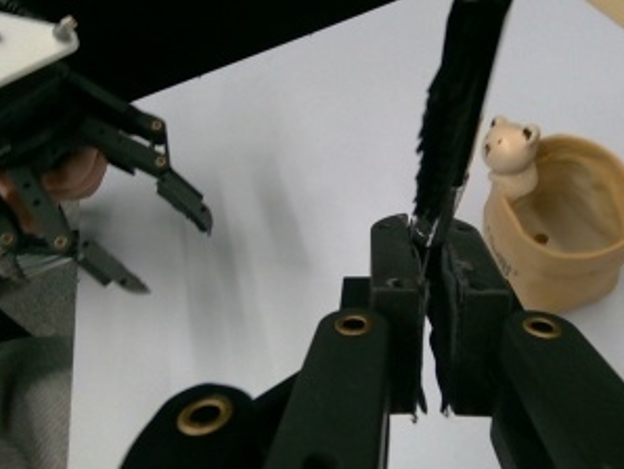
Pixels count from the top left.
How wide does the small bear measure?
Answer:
2.3 centimeters
